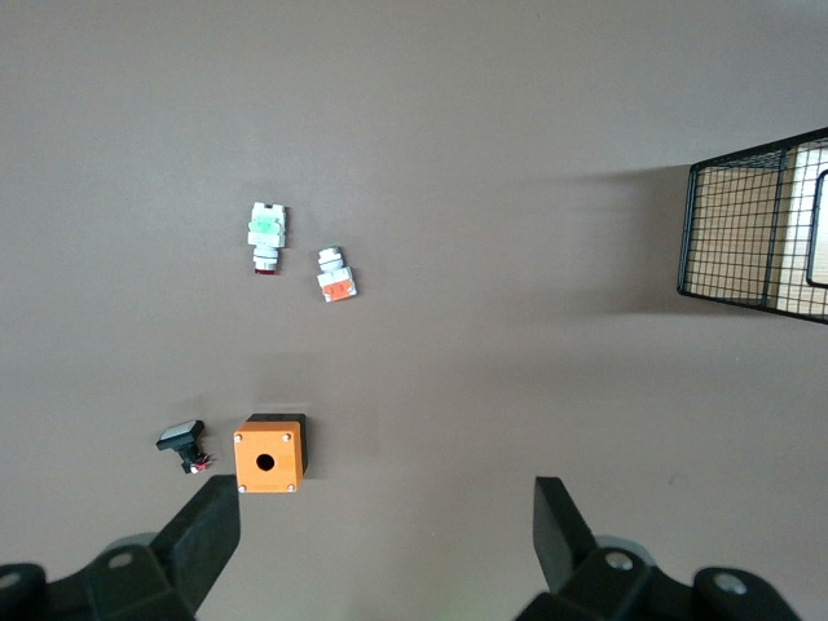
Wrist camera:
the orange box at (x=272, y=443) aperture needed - 8.2 cm
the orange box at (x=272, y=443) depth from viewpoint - 58.9 cm
